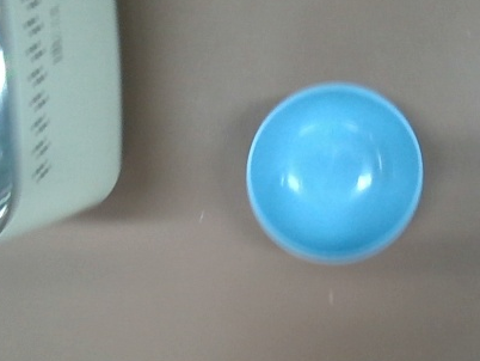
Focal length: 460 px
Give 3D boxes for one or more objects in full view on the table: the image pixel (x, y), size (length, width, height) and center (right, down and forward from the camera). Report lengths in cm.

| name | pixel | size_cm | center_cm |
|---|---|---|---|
| blue bowl | [334, 172] | [13.9, 13.6, 4.0] | [7.7, -0.6, 38.5] |

